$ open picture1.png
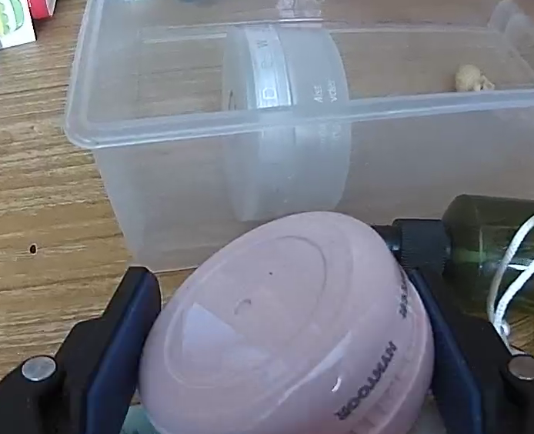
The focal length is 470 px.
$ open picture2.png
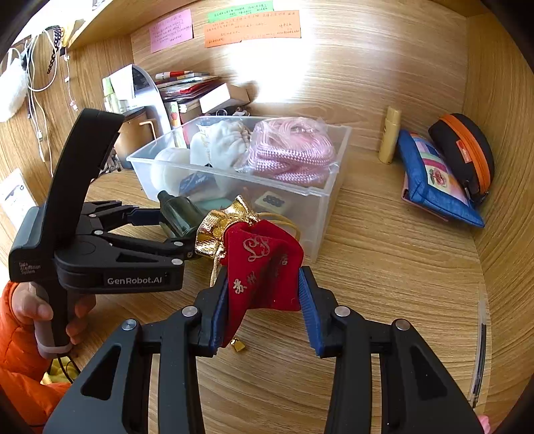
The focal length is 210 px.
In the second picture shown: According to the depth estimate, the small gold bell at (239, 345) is 13.2 centimeters from the camera.
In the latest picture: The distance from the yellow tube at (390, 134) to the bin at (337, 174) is 21.8 centimeters.
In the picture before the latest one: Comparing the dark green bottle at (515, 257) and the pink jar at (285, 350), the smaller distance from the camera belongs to the pink jar.
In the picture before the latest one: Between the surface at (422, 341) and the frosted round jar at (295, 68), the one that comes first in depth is the surface at (422, 341).
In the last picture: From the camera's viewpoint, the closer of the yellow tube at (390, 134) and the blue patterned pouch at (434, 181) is the blue patterned pouch.
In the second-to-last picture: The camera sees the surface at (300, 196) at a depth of 13.9 centimeters.
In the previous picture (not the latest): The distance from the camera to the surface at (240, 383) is 7.6 centimeters.
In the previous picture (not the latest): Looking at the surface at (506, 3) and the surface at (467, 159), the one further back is the surface at (506, 3).
